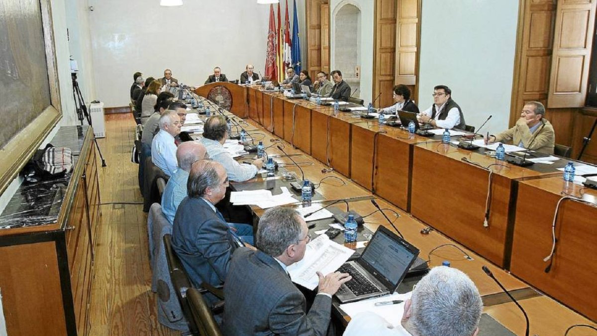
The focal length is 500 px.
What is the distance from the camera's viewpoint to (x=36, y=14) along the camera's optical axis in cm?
406

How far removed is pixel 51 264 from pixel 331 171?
212 cm

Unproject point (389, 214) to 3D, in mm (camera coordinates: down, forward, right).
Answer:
(272, 2885, 531)

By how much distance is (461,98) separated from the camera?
7270mm

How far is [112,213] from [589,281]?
14.1ft

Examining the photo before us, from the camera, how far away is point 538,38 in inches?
237

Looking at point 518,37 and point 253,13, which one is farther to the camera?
point 253,13

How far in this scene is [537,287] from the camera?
315cm

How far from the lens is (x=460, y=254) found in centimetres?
234

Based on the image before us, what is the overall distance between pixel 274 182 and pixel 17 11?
2061 millimetres

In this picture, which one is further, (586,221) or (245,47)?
(245,47)

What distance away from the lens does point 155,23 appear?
12477 mm

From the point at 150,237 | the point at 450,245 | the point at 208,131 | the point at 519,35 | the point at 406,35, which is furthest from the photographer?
the point at 406,35

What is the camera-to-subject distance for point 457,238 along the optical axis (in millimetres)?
3908

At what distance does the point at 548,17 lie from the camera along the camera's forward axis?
596 centimetres

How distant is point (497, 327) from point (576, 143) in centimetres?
547

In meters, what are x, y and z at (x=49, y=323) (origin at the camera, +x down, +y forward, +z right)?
(0.73, 2.35, -1.18)

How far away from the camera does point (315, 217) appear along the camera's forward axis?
2.82m

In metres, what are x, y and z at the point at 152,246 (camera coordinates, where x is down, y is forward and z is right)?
(0.48, 3.07, -0.90)

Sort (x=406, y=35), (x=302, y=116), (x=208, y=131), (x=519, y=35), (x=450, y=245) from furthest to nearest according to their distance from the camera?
(x=406, y=35) → (x=302, y=116) → (x=519, y=35) → (x=208, y=131) → (x=450, y=245)

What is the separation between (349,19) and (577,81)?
19.5 ft

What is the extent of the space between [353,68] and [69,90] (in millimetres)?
6858

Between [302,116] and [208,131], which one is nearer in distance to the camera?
[208,131]
